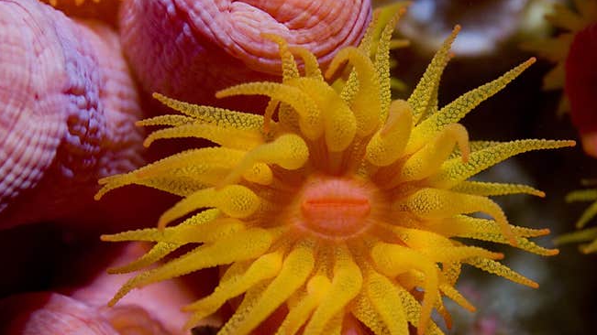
Seen from the camera, the underwater flower-like polyp at 333,207 lies at a depth of 2.5 inches.
